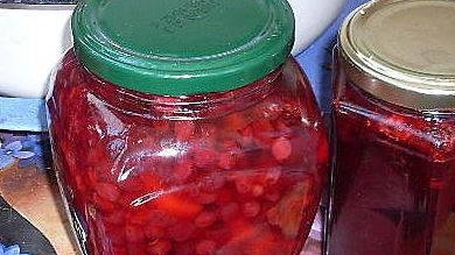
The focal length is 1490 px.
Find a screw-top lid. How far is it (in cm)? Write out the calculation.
Location: (183, 29)
Endpoints: (74, 32), (293, 29)
Apparent size = √((293 − 74)² + (32 − 29)²) = 219 px
Actual size ≈ 7.8 cm
Depth = focal length × actual size ÷ apparent size = 1490 × 7.8 ÷ 219 = 53.1 cm
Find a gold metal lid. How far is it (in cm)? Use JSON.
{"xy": [439, 52], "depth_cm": 55.0}
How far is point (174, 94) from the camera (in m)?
0.516
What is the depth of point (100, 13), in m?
0.538
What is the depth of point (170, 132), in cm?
52.9
